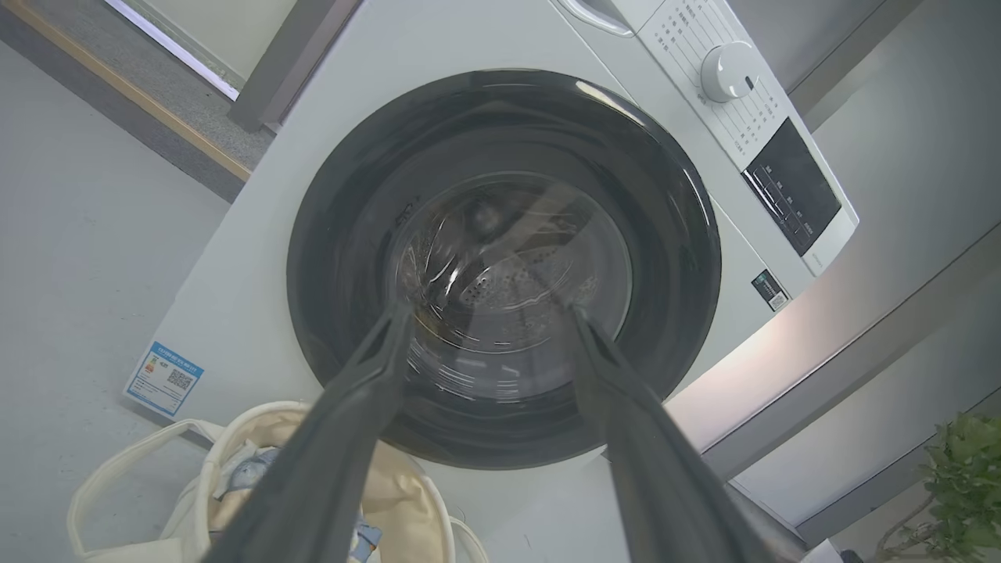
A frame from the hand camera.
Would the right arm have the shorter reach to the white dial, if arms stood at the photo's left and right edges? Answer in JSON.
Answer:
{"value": "yes"}
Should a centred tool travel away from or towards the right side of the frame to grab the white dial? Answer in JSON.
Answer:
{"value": "towards"}
